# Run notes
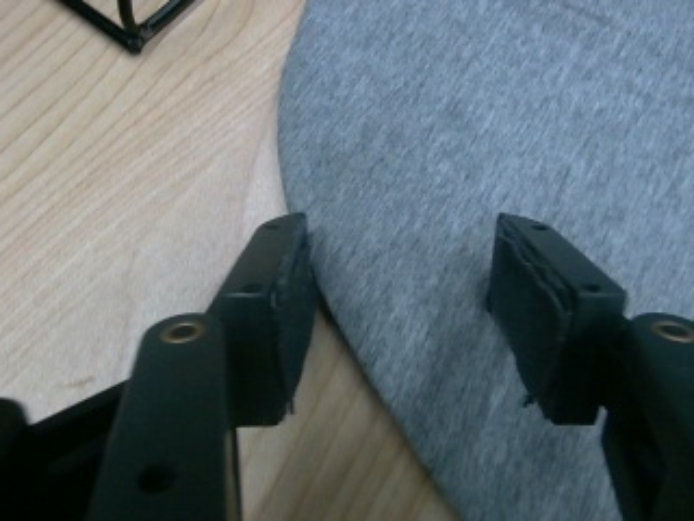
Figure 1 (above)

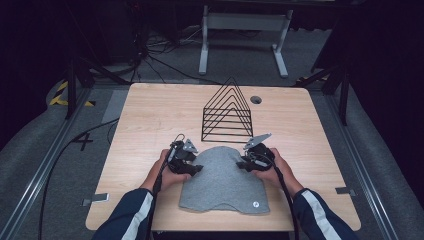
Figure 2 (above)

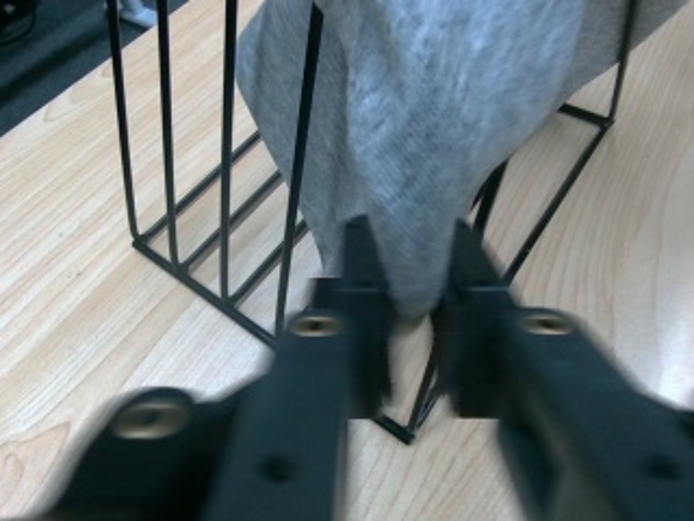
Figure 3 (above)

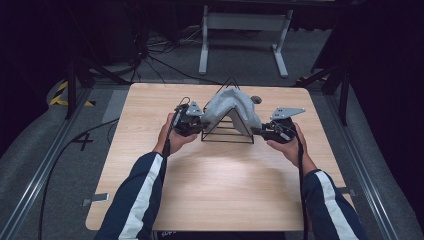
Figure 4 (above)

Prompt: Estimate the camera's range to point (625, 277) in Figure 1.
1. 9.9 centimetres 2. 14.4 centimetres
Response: 1

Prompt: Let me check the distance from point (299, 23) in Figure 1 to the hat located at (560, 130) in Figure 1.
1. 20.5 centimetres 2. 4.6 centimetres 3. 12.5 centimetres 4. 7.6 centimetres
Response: 4

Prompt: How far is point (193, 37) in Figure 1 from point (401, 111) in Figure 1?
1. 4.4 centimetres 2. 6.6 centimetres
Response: 2

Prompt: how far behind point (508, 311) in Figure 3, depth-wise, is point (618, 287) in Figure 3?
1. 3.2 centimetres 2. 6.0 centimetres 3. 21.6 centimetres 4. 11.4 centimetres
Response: 4

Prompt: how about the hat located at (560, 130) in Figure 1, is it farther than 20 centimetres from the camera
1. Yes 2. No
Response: 2

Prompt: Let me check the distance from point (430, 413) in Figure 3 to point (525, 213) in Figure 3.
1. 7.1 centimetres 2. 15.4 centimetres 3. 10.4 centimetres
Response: 3

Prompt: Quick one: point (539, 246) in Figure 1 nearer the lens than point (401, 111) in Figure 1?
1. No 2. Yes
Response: 2

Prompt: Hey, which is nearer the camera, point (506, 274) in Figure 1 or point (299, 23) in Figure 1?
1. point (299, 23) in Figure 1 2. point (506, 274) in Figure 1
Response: 2

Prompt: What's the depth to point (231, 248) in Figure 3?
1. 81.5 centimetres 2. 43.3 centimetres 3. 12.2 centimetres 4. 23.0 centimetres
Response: 4

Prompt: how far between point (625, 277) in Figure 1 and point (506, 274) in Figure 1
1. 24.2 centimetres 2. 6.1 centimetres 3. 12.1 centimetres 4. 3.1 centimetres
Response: 4

